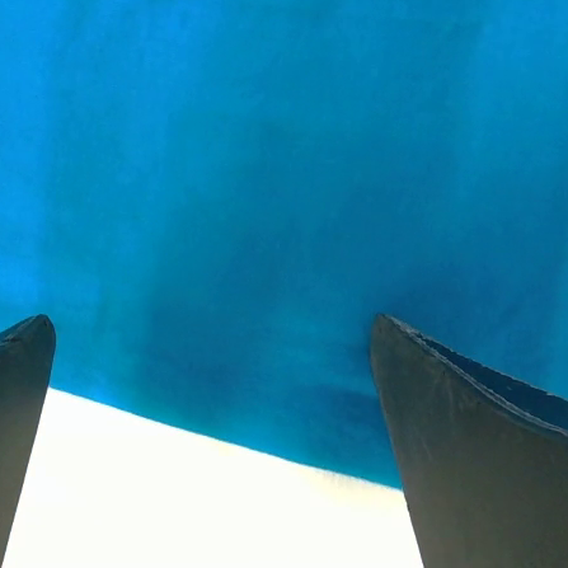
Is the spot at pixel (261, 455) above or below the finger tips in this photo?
below
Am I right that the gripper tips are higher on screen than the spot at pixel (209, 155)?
no
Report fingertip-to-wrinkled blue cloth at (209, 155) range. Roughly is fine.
roughly 2 inches
